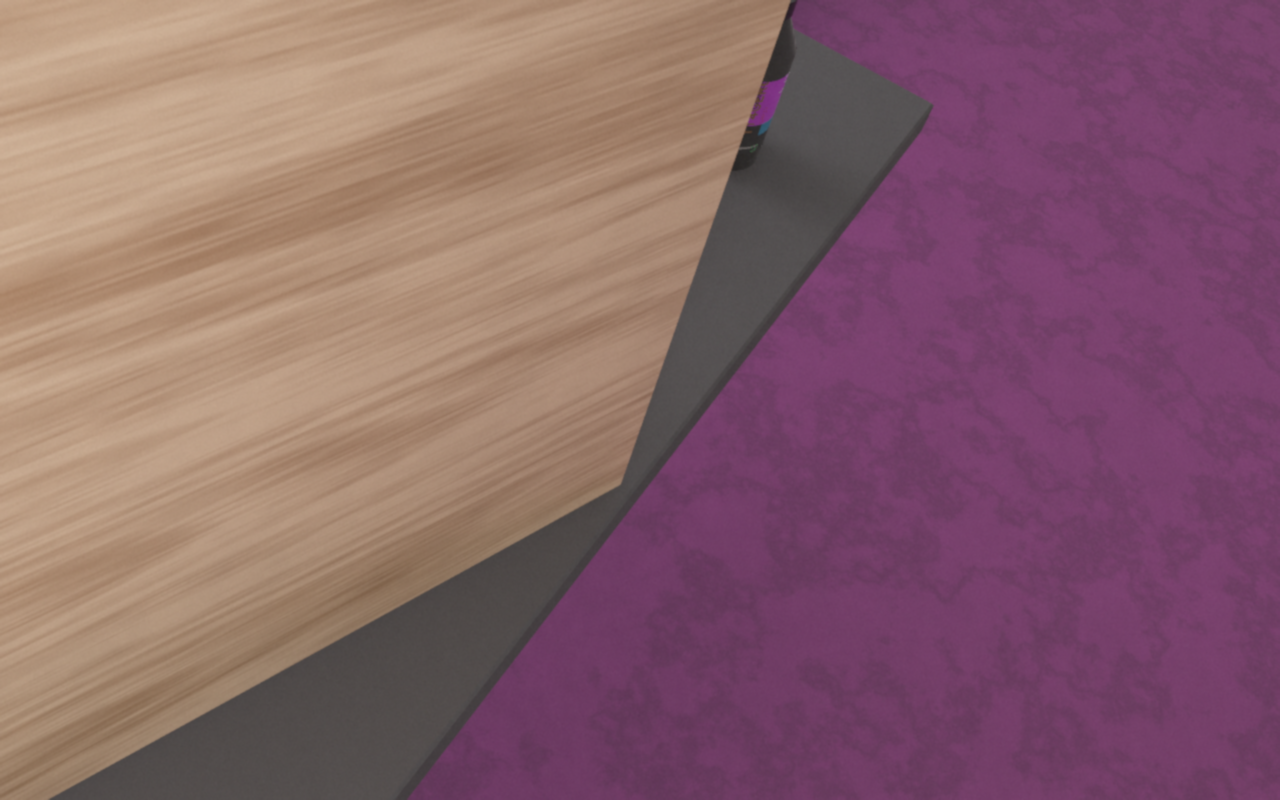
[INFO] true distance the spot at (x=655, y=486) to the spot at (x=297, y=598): 36.7 inches
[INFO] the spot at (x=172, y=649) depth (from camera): 19.6 inches
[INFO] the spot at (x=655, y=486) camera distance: 57.2 inches
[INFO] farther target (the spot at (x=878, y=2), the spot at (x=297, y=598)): the spot at (x=878, y=2)
